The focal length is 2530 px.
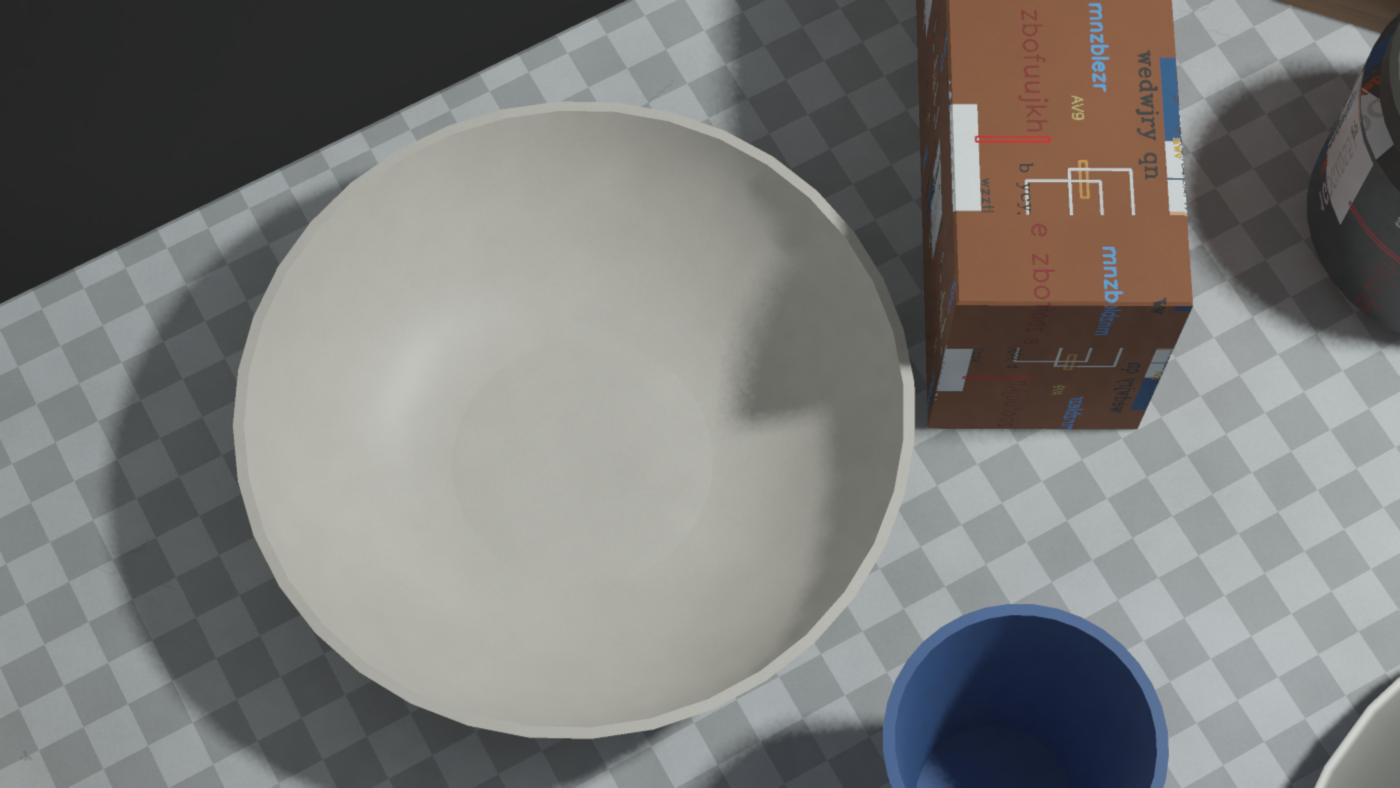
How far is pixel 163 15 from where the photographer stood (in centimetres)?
182.9

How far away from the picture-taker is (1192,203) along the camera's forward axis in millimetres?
770

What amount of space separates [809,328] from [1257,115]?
0.536ft

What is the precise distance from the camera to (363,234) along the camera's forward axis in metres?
0.728

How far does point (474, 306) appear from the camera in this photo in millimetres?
750

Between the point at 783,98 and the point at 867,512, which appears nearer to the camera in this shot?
the point at 867,512

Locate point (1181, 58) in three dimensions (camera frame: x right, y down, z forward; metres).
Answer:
(0.150, -0.105, 0.788)

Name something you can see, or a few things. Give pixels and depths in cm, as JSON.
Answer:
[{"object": "bowl", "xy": [574, 420], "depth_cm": 74.2}]

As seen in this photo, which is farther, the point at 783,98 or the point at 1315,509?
the point at 783,98

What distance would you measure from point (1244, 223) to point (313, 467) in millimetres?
289

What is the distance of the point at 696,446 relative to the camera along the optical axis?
73.8 cm

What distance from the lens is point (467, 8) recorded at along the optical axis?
1.829 m

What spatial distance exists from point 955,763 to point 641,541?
109 mm

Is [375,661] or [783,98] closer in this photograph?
[375,661]

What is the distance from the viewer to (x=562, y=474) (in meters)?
0.735

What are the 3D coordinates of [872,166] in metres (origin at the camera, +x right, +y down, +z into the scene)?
(0.053, -0.070, 0.775)

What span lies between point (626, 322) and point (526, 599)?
0.295 feet

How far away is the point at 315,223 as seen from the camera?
2.343 feet
